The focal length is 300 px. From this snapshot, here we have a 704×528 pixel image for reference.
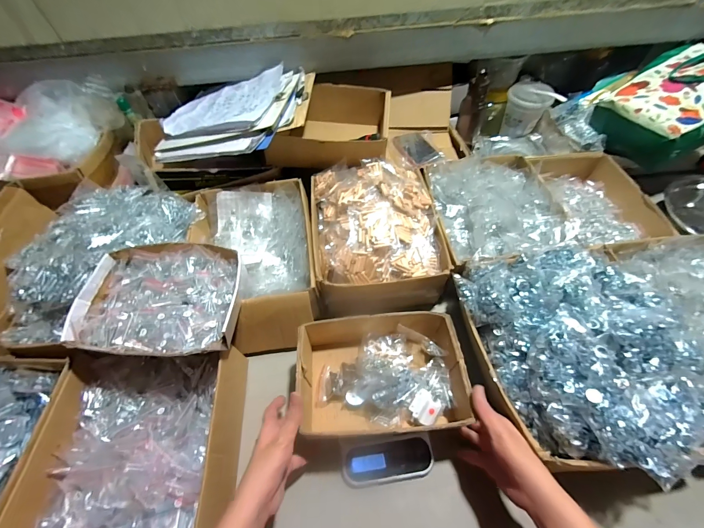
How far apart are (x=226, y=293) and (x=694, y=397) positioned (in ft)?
2.18

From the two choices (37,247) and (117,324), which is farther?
(37,247)

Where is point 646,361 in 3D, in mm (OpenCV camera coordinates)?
(371, 123, 381)

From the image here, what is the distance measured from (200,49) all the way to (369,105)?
1.370 feet

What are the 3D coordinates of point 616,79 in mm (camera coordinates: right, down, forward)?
(726, -505, 828)

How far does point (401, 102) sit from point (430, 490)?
2.892 ft

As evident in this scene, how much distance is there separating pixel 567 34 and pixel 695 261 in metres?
0.59

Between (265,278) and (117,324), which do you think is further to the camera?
(265,278)

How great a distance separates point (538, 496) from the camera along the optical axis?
34.3 cm

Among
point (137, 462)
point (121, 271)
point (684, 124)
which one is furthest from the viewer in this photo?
point (684, 124)

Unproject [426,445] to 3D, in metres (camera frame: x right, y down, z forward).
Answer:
(0.121, 0.294, 0.491)

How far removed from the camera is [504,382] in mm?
440

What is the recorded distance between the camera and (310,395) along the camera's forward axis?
520mm

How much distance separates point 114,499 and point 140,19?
89.2cm

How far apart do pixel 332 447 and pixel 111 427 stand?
1.130ft

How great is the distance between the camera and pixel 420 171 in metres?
0.72

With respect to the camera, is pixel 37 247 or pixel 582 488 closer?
pixel 582 488

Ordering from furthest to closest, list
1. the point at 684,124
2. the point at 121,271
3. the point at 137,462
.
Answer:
the point at 684,124 → the point at 121,271 → the point at 137,462

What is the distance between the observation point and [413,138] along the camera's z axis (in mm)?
812

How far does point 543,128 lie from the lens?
87.6 centimetres

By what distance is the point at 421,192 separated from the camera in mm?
655

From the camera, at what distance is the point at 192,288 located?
0.50 meters

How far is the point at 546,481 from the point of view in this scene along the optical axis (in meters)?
0.35
